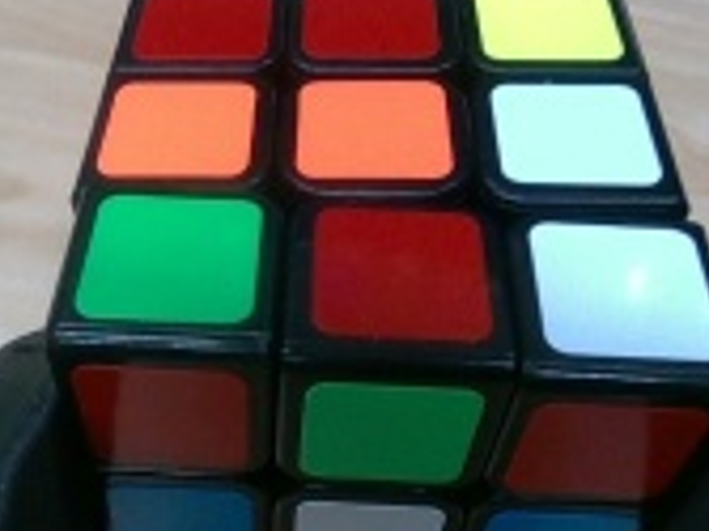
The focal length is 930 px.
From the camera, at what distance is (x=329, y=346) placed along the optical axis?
6.9 cm

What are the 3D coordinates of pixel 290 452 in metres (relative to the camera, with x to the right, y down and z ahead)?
(-0.005, 0.016, 0.076)

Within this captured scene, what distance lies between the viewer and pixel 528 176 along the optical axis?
81 mm

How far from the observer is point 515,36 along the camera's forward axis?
0.093 m

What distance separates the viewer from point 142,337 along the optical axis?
68 mm

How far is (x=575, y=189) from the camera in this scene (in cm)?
8.0

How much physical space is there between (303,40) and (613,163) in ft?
0.104

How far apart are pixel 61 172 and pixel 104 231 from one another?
6.11 inches

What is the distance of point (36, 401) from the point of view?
0.071 metres

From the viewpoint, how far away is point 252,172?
0.080m

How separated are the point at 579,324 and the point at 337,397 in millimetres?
19

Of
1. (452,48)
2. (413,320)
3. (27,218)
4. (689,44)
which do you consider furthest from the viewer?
(689,44)

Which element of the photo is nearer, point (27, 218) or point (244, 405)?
point (244, 405)

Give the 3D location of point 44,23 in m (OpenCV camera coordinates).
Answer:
(-0.088, -0.069, 0.262)

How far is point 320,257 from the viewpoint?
75mm

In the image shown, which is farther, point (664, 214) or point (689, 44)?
point (689, 44)

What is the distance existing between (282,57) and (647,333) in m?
0.043

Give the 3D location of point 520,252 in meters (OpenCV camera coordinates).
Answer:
(0.013, -0.001, 0.077)

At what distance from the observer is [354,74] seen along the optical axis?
0.089m

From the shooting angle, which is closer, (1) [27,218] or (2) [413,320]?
(2) [413,320]

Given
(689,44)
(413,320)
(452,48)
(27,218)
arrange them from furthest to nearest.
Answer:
1. (689,44)
2. (27,218)
3. (452,48)
4. (413,320)
